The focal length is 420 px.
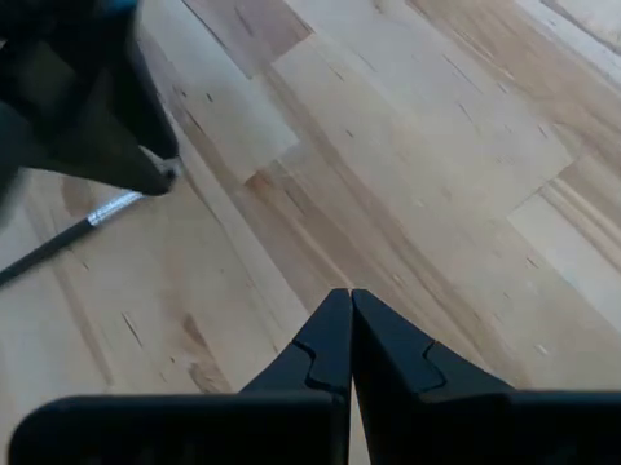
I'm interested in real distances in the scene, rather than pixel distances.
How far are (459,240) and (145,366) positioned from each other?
5.73 inches

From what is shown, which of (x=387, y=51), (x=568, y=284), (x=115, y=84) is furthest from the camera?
(x=387, y=51)

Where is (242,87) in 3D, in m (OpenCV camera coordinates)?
(-0.036, -0.077, 0.222)

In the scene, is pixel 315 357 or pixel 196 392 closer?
pixel 315 357

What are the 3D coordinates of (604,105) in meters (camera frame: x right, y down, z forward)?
(0.125, -0.054, 0.175)

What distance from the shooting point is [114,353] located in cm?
19.1

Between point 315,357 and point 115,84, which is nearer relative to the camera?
point 315,357

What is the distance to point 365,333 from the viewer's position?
0.084 metres

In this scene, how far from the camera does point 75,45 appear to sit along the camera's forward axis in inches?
6.51

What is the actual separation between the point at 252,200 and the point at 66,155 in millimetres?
83

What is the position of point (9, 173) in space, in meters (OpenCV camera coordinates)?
(-0.073, -0.014, 0.101)

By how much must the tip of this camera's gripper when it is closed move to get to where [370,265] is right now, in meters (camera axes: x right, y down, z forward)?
(0.013, -0.005, 0.068)

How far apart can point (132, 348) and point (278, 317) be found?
0.070 meters

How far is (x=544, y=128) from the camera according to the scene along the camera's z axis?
0.178 m

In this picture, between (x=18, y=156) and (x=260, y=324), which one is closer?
(x=18, y=156)

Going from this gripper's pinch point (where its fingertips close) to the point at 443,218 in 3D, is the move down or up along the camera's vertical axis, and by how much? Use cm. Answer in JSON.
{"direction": "up", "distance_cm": 2.4}

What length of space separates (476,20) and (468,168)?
80 mm

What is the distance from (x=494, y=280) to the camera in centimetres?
16.3

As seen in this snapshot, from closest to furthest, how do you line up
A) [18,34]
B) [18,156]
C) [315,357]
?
[315,357] → [18,156] → [18,34]

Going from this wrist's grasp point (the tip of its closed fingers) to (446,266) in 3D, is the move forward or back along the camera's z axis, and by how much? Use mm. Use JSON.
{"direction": "forward", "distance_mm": 60}

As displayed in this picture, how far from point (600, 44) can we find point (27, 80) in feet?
0.735

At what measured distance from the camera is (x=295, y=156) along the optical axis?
0.661 feet

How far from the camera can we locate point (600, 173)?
6.57 inches

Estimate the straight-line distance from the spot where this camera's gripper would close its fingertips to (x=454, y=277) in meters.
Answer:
0.074

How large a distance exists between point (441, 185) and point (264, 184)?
0.081 metres

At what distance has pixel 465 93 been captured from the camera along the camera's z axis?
0.629 feet

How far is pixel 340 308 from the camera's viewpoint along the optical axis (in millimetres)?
91
